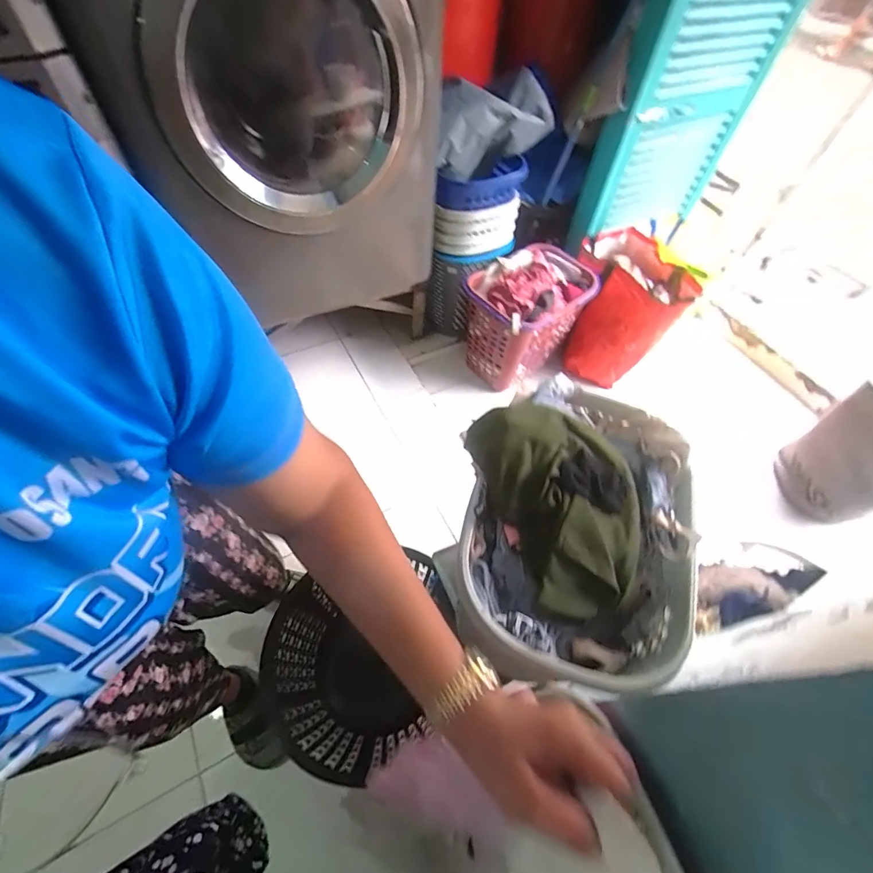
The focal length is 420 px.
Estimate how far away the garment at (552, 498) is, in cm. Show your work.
Edge pixels: (513, 403), (617, 611)
Real size ~ 32.9 cm
Size in the image = sqrt((617 - 513)**2 + (611 - 403)**2) = 233 px
Depth = focal length * real size / size in the image = 420 * 32.9 / 233 = 59.3 cm
